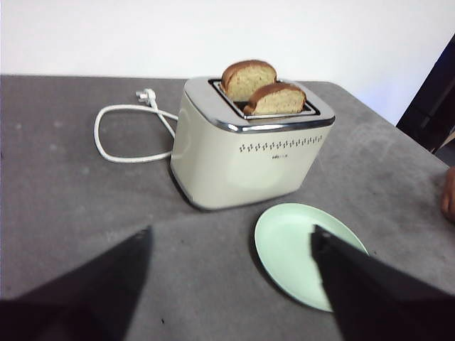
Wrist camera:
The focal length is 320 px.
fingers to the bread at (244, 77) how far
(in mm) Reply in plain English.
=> The distance from the fingertips to the bread at (244, 77) is 415 mm.
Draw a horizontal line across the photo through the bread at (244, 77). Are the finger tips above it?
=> No.
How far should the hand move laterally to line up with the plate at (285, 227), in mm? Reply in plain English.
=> To line the gripper up with the plate, it needs to move 91 mm to the right.
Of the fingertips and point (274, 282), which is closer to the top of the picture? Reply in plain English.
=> The fingertips are closer to the top edge than point (274, 282).
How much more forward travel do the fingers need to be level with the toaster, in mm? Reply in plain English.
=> Moving straight along its axis, the tool tip reaches the level of the toaster after 326 mm.
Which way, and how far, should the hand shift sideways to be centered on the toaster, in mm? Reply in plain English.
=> The TCP must translate sideways to align with the toaster, by 3 mm to the right.
